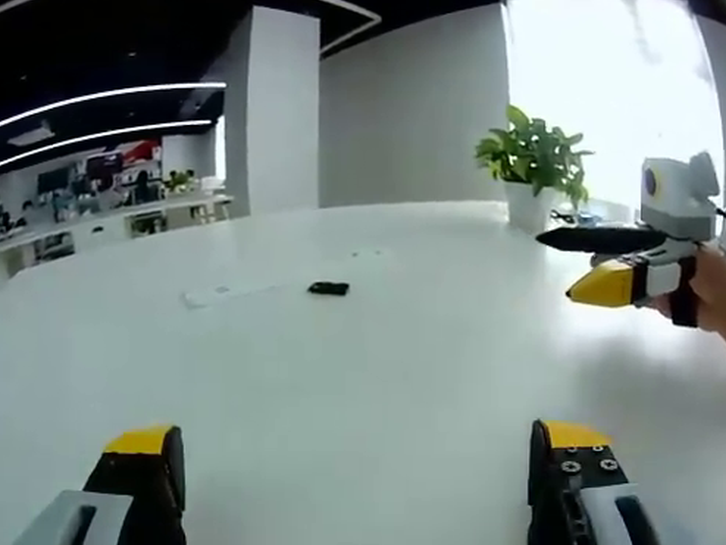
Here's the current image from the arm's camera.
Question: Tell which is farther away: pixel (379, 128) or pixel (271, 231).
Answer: pixel (379, 128)

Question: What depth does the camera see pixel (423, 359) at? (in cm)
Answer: 21.8

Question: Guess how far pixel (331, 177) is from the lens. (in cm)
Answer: 332.4

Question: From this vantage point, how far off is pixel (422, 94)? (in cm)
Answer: 232.1

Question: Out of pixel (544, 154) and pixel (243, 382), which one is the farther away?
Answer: pixel (544, 154)

